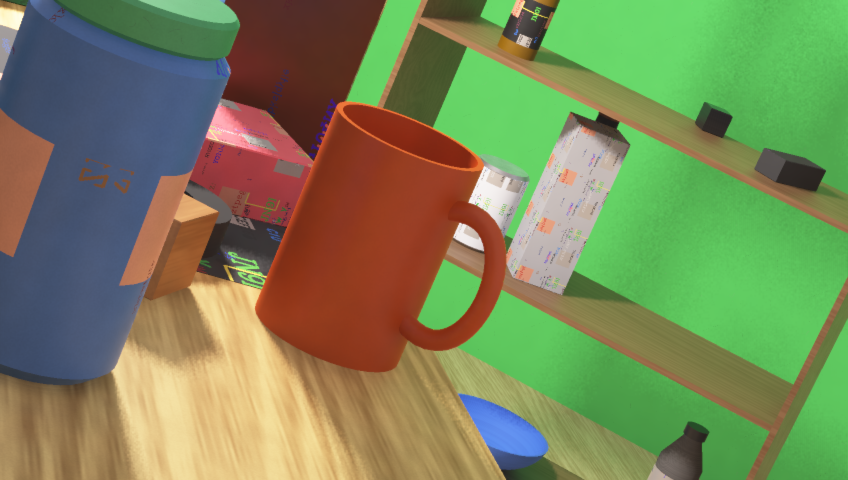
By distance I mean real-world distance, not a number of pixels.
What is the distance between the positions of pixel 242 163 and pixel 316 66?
114 mm

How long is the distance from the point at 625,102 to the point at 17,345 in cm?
165.0

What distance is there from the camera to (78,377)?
69.2 centimetres

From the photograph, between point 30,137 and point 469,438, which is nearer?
point 30,137

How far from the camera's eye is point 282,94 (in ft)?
3.495

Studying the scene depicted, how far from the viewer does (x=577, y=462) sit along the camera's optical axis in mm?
3281

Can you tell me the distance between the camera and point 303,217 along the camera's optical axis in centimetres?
83.3

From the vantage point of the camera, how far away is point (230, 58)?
106.1 centimetres

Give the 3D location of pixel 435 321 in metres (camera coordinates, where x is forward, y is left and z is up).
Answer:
(3.618, -0.023, -0.160)

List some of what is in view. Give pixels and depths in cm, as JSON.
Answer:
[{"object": "mug", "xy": [377, 242], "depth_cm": 81.7}]

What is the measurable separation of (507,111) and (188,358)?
2.770m

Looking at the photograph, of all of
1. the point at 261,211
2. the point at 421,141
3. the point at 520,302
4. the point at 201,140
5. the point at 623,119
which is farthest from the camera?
the point at 520,302

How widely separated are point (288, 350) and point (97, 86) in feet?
0.700

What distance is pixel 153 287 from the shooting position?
813mm

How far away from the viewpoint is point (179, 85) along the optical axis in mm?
657

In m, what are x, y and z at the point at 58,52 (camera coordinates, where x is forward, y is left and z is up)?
(0.650, 0.129, 0.066)

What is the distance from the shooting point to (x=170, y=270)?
81.8cm

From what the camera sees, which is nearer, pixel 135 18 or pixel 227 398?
pixel 135 18
